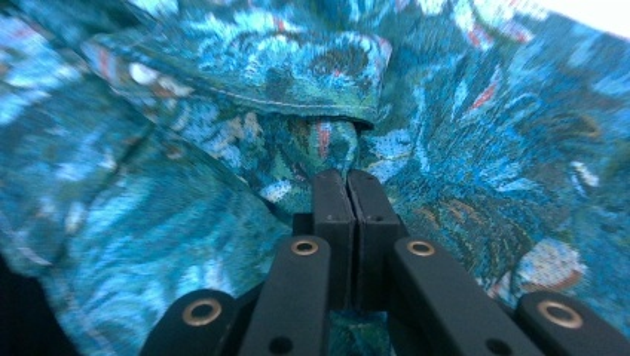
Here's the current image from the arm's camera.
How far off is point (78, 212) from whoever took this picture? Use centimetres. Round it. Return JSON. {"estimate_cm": 13}
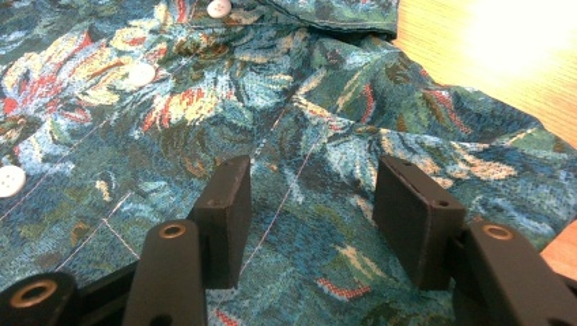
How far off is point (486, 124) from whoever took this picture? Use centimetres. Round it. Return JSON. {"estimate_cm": 12}
